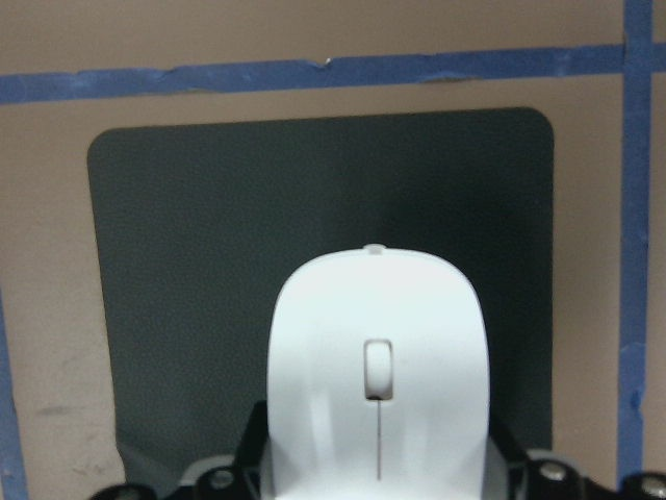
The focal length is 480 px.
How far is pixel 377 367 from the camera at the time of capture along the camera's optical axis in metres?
0.123

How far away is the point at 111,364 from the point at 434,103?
0.152 meters

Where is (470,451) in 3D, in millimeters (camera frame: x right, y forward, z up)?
(35, 127, -54)

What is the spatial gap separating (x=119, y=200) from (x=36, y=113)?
0.042 metres

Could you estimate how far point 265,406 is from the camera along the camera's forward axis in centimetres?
14.8

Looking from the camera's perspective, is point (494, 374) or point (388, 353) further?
point (494, 374)

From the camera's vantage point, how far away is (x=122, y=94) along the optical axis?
0.552 feet

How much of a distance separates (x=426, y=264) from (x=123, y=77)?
0.125 metres

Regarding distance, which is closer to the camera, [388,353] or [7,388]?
[388,353]

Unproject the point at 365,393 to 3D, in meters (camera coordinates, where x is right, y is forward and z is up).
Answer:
(0.007, 0.124, -0.038)

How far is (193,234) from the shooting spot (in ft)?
0.571

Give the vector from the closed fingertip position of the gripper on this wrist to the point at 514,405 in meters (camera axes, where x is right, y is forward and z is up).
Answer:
(0.055, 0.020, 0.000)

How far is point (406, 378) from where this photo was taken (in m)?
0.122

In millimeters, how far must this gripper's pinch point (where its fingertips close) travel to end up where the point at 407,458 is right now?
35

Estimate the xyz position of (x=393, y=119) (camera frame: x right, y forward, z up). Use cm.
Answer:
(1.9, 16.8, 4.5)

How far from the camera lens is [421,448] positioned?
0.125 metres

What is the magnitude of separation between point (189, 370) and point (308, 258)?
0.202 ft

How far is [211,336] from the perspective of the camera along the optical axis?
178 mm

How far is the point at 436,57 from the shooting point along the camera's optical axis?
16.5 cm

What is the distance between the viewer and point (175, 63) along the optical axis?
0.167 meters

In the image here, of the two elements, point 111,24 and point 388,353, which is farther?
point 111,24

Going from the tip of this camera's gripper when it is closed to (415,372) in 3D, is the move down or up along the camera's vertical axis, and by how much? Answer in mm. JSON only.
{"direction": "up", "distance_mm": 28}

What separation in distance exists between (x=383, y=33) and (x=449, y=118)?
37 millimetres

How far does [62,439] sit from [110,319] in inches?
2.05

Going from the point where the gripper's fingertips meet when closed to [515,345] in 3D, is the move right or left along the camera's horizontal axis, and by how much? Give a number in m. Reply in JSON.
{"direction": "right", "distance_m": 0.054}
